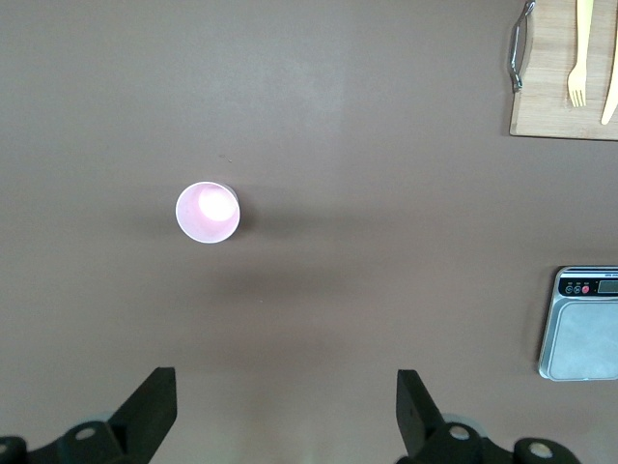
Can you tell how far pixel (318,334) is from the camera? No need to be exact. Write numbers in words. sixty centimetres
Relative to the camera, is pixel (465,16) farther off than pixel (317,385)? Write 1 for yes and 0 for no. 0
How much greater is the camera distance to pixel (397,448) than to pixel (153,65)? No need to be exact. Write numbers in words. nineteen centimetres
